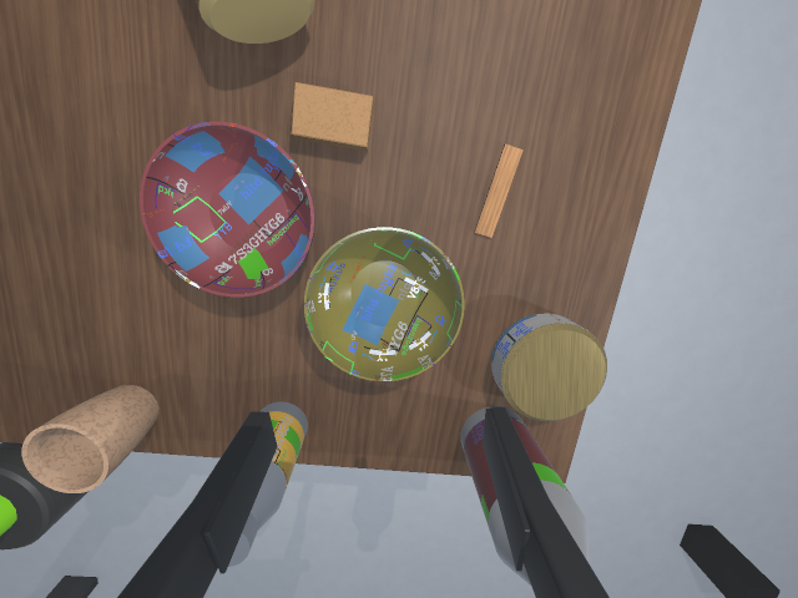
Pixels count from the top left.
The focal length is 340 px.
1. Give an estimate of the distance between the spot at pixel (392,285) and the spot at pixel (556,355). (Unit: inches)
about 5.4 in
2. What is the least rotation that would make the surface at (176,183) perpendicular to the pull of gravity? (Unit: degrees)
about 53 deg
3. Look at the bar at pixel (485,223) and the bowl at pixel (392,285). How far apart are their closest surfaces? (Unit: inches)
about 1.7 in
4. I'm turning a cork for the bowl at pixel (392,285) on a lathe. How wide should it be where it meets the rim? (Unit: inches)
about 4.2 in
